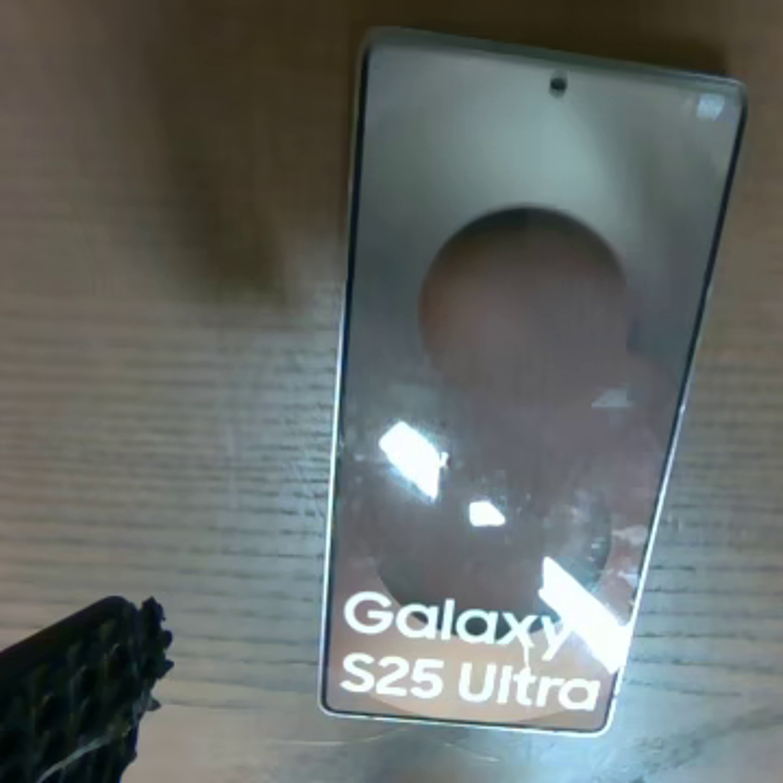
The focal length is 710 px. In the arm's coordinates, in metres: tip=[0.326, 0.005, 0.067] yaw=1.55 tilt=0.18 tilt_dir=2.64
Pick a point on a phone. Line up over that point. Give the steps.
Phone: pixel (542, 159)
Where the gripper would land: (464, 452)
Error right in the picture ≈ 0.016 m
Error up in the picture ≈ 0.063 m
Picture right, in the arm's axes = (cos(yaw), sin(yaw)) = (cos(1.55), sin(1.55)) = (0.021, 1.000)
Picture up, in the arm's axes = (-sin(yaw), cos(yaw)) = (-1.000, 0.021)
Move = error right × picture right + error up × picture up = 0.016 × (0.021, 1.000) + 0.063 × (-1.000, 0.021) = (-0.063, 0.017) m
Target = tip + move = (0.326, 0.005) + (-0.063, 0.017) = (0.263, 0.022) m
Distance to move = √((-0.063)² + 0.017²) = 0.065 m
Lined up before the move (within 0.02 m)? 0.065 ≥ 0.02, so no
